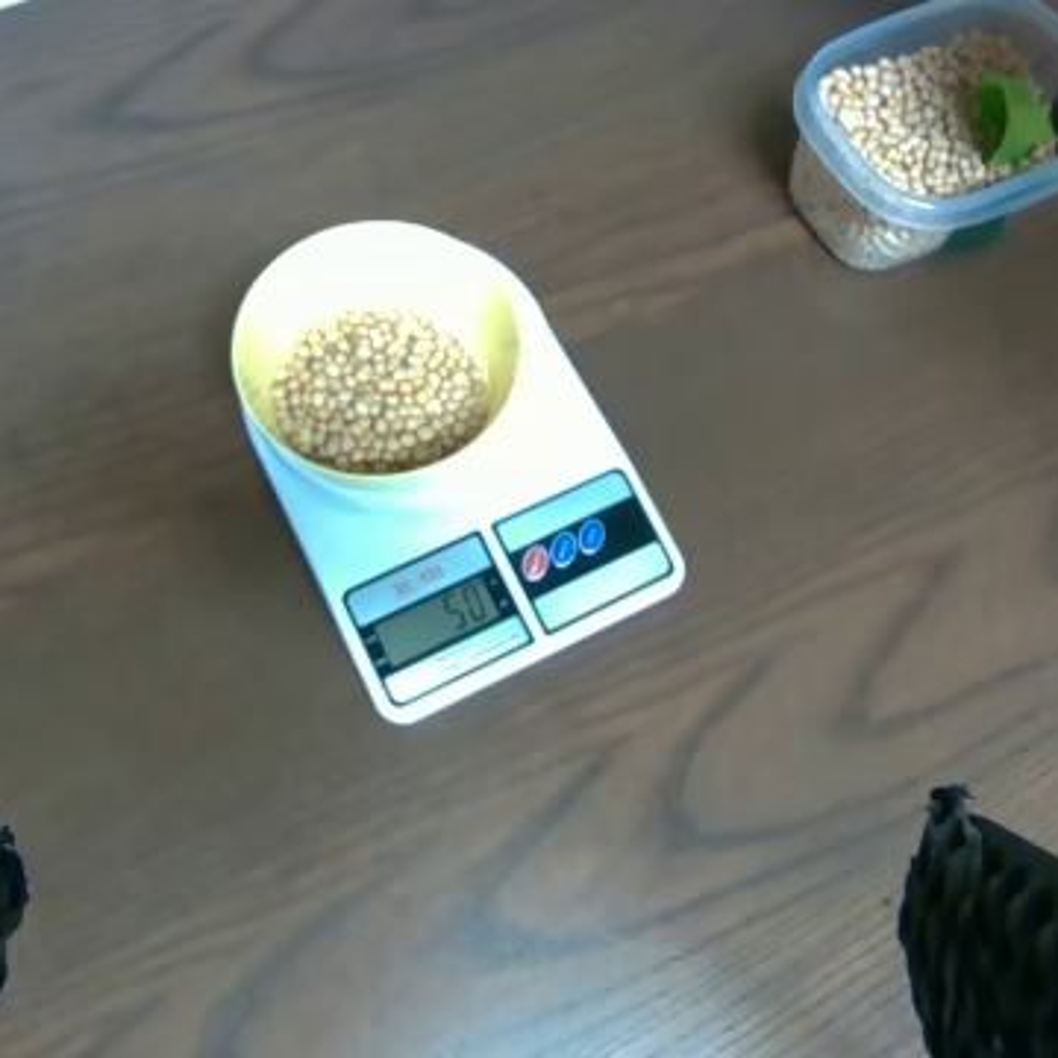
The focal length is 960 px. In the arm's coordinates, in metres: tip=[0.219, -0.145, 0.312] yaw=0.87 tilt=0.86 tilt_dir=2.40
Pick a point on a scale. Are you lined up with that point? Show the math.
Scale: pixel (495, 577)
Where the gripper would land if lowered vertically: (426, 915)
Gap right in the picture: about 0.027 m
Gap up in the picture: about 0.139 m
Picture right, in the arm's axes = (cos(yaw), sin(yaw)) = (cos(0.87), sin(0.87)) = (0.645, 0.764)
Picture up, in the arm's axes = (-sin(yaw), cos(yaw)) = (-0.764, 0.645)
Move = gap right * picture right + gap up * picture up = 0.027 * (0.645, 0.764) + 0.139 * (-0.764, 0.645) = (-0.089, 0.110) m
Target = tip + move = (0.219, -0.145) + (-0.089, 0.110) = (0.130, -0.035) m
Distance to move = sqrt((-0.089)^2 + 0.110^2) = 0.141 m
Lined up (within 0.02 m)? 0.141 >= 0.02, so no
